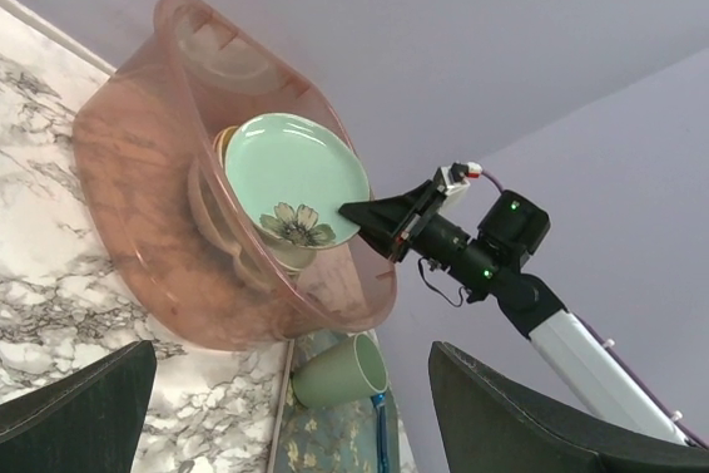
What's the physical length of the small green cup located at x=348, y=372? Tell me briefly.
Maybe 4.7 inches.
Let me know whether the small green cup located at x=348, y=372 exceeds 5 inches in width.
no
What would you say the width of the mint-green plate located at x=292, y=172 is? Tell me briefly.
My estimate is 6.9 inches.
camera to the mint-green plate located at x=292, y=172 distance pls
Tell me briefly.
I'd say 25.0 inches.
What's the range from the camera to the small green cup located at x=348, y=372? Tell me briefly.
It's 22.9 inches away.
